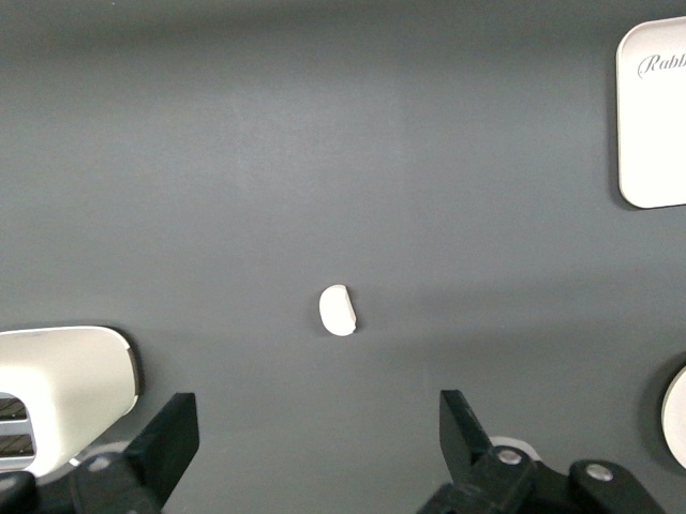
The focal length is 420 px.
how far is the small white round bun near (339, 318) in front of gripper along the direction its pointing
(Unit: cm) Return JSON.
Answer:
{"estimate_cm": 36.4}
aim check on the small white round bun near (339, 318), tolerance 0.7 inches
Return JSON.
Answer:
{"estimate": false}
